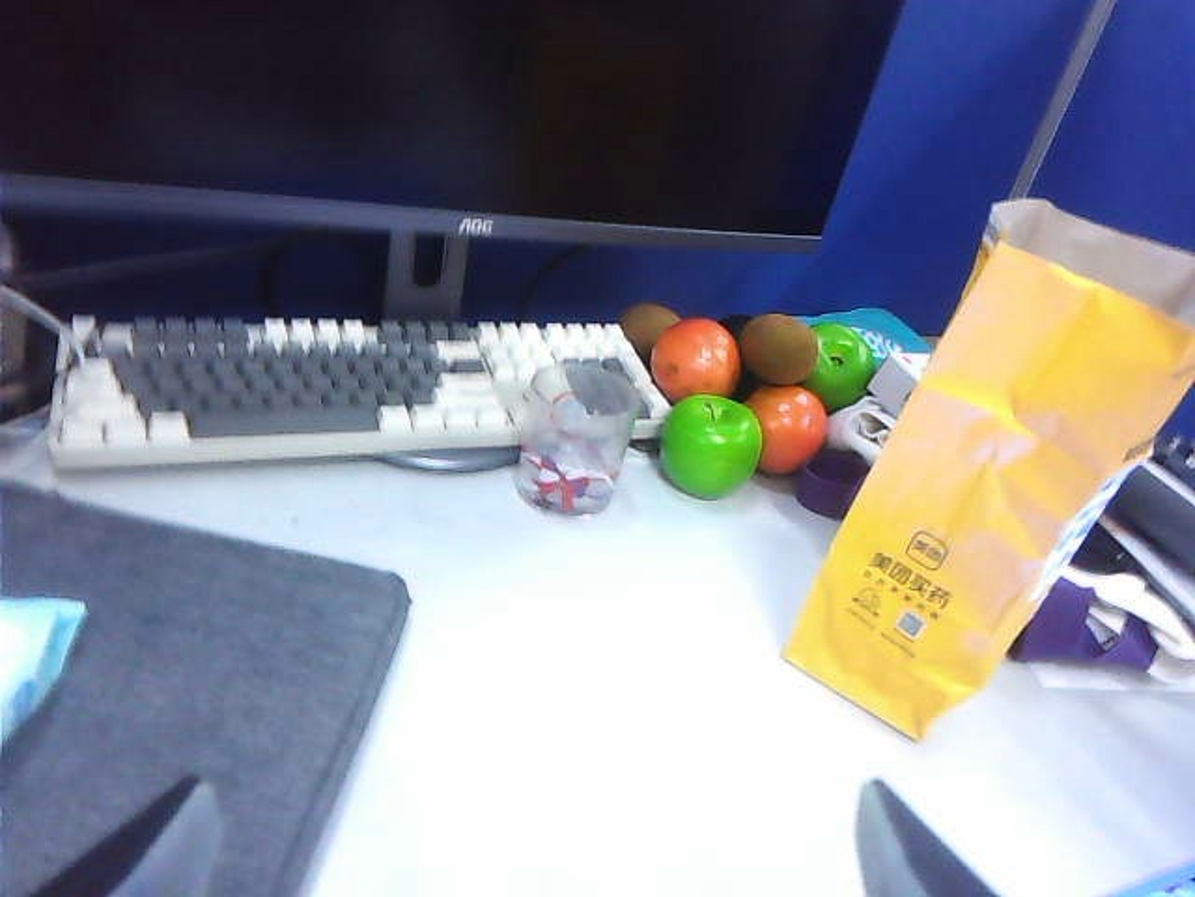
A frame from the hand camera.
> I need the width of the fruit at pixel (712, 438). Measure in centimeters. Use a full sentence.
The fruit at pixel (712, 438) has a width of 7.9 centimeters.
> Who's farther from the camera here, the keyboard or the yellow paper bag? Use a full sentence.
Measured from the camera, the farther of the keyboard and the yellow paper bag is the keyboard.
